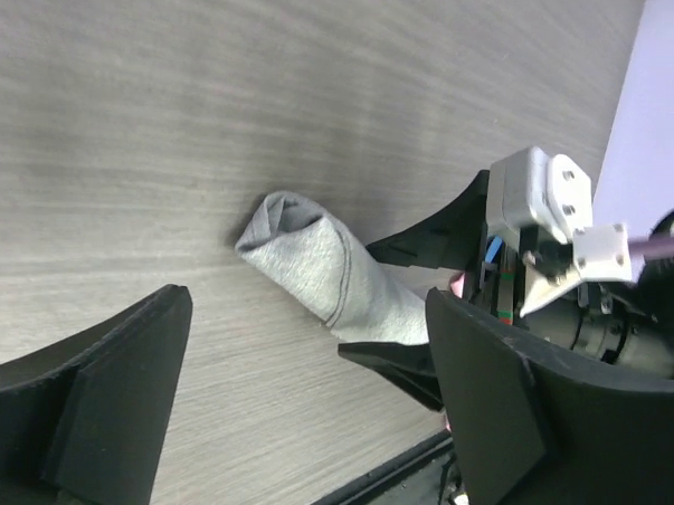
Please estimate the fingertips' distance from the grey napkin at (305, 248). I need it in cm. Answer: 11.3 centimeters.
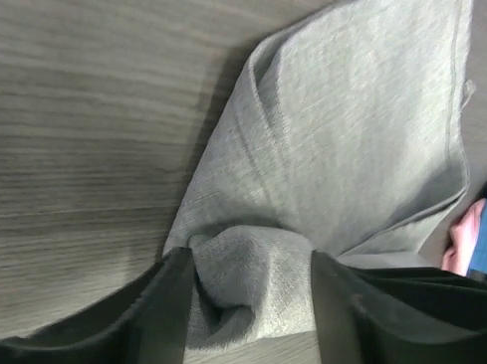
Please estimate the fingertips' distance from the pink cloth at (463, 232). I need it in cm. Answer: 30.7 centimeters.
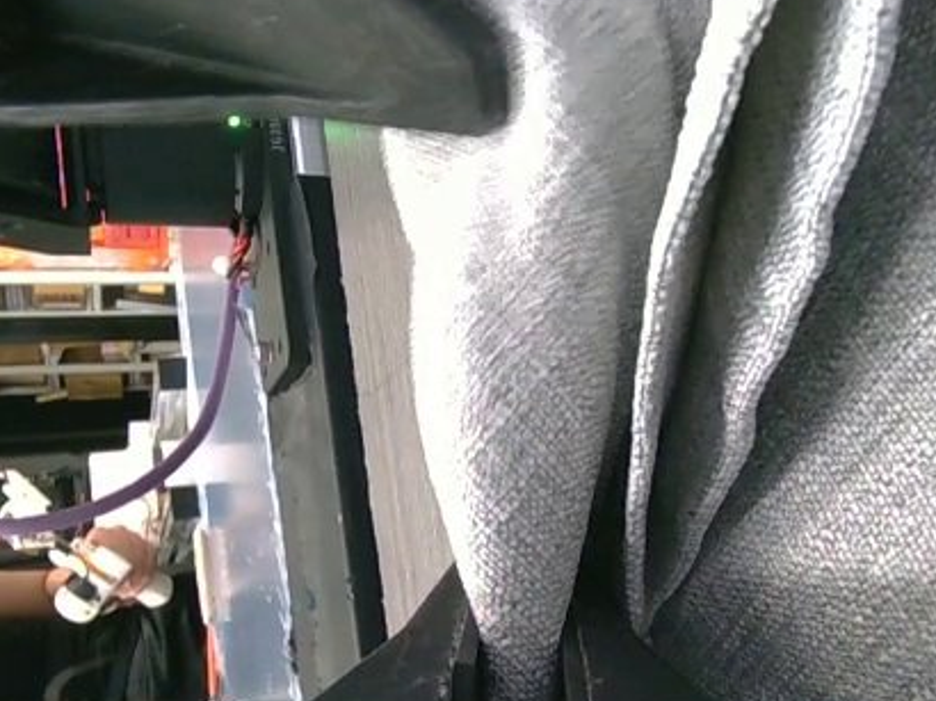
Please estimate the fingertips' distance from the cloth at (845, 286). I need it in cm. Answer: 7.5 centimeters.
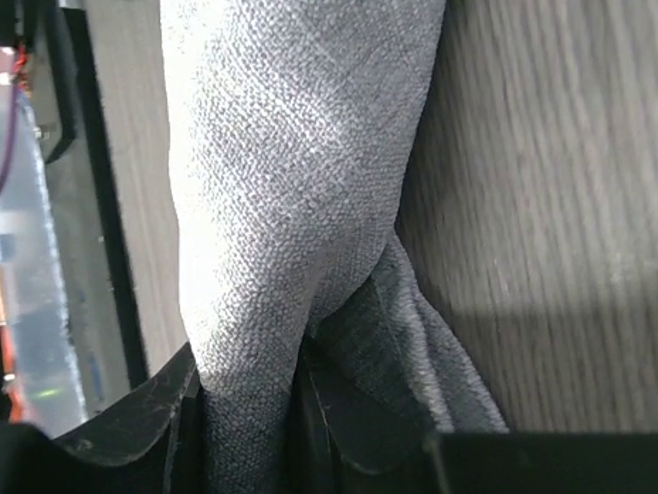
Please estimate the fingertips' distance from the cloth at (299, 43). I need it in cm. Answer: 8.3 centimeters.
